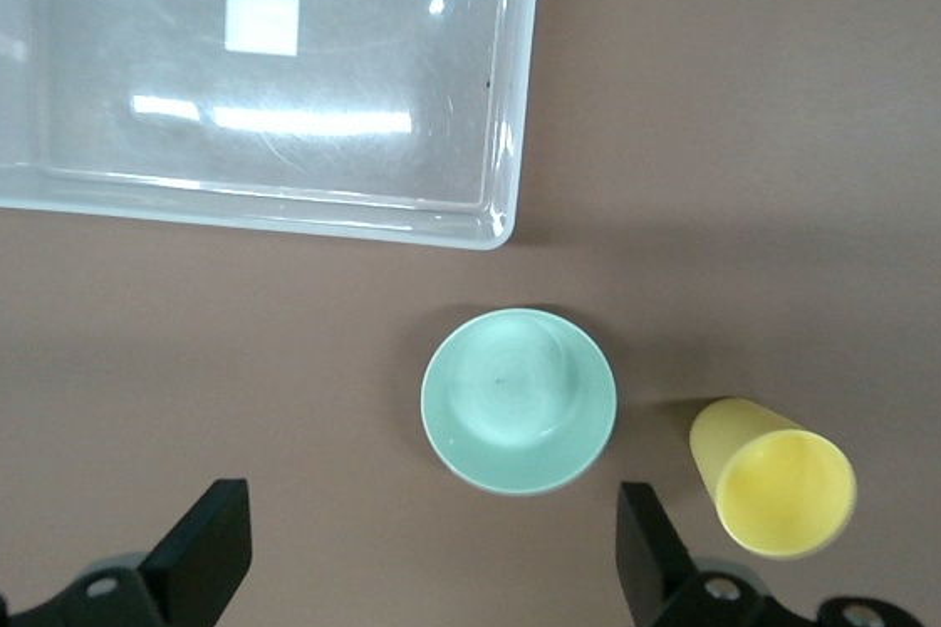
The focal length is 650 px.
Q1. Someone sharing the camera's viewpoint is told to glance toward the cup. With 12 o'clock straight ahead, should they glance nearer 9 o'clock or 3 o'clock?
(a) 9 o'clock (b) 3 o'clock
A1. b

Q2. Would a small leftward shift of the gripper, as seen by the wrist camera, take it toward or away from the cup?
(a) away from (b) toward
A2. a

